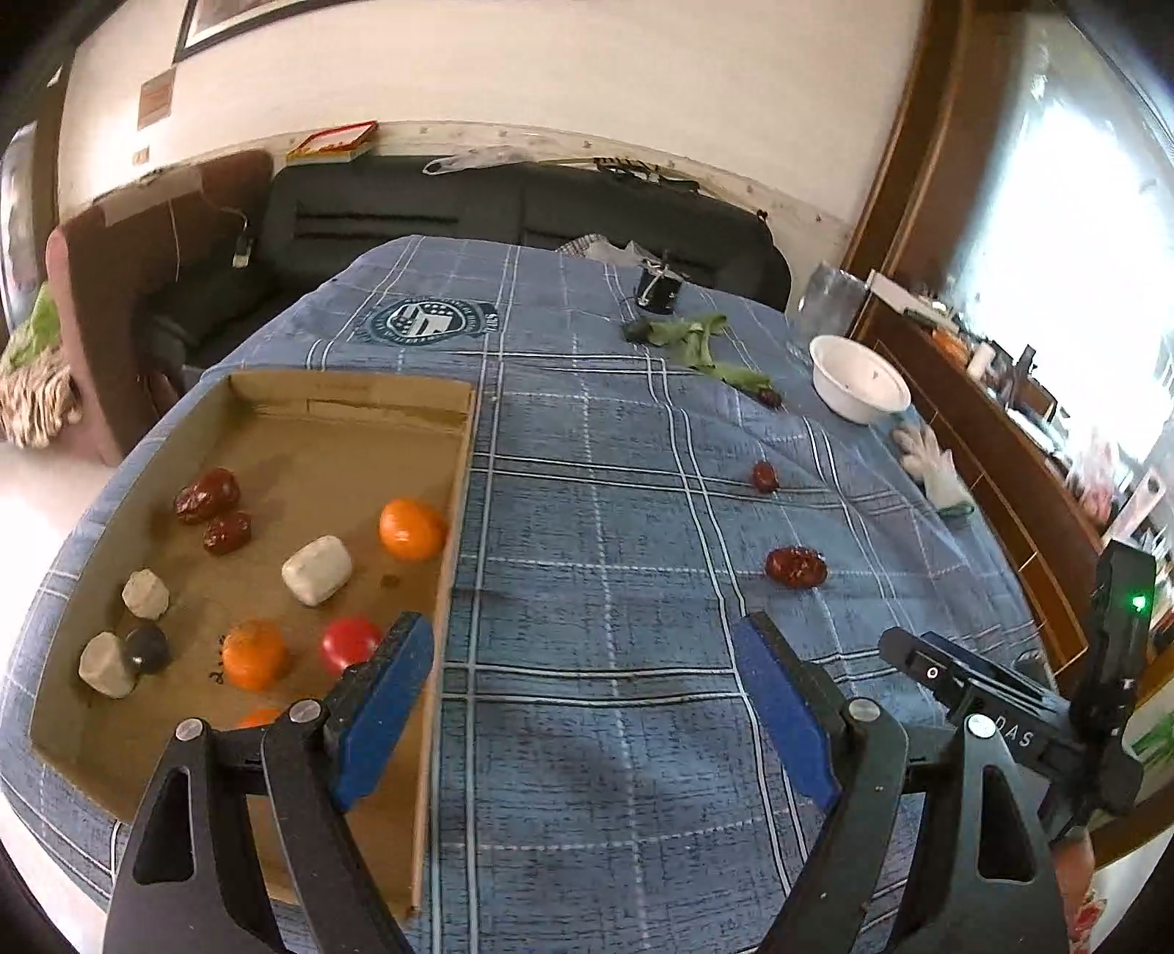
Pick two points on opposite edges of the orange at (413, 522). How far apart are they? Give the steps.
Real size ≈ 3.1 cm
Opposite edges: (405, 561), (418, 501)
Size in the image = √((418 - 405)² + (561 - 501)²) = 61 px
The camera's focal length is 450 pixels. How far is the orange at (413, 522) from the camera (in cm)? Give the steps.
Depth = focal length × real size / size in the image = 450 × 3.1 / 61 = 22.9 cm
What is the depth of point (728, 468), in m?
0.35
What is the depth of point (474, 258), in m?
0.58
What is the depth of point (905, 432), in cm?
47.8
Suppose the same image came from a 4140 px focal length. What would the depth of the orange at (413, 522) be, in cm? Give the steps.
Depth = focal length × real size / size in the image = 4140 × 3.1 / 61 = 210.4 cm
